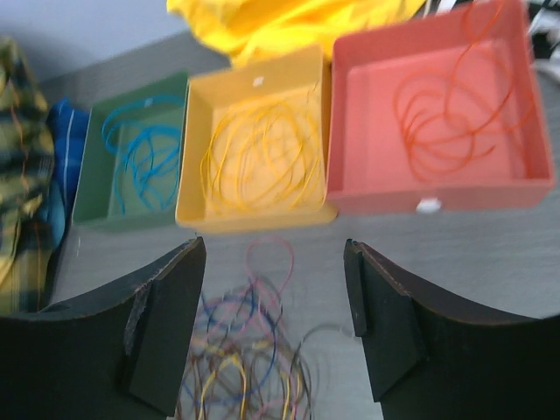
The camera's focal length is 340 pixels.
<question>Which way is the green tray at 96,206 from the gripper, left or right?</question>
<answer>Left, judging by the image.</answer>
<question>Find the depth of the green tray at 96,206.</question>
<answer>50.6 centimetres, roughly.</answer>
